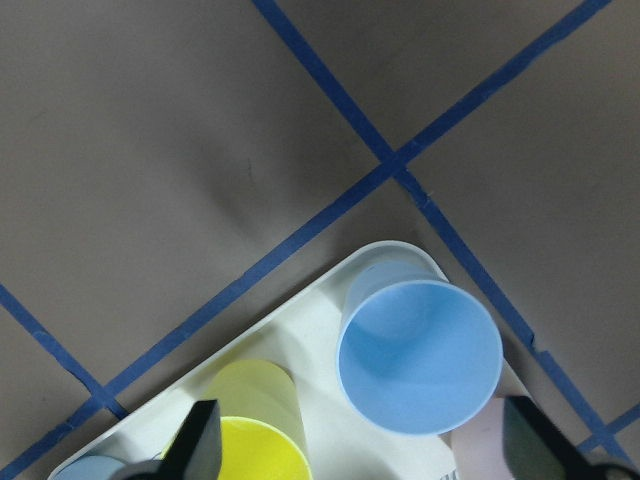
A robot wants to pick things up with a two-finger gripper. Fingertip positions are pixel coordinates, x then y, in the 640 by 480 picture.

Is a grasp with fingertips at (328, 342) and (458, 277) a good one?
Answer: Yes

